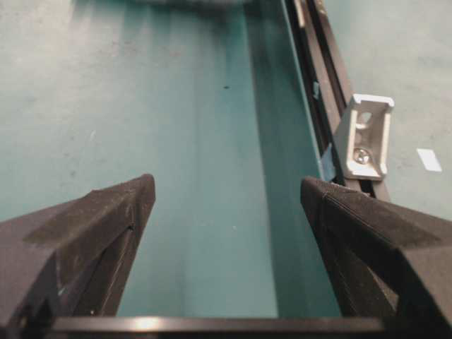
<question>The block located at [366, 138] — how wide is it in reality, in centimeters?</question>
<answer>2.6 cm</answer>
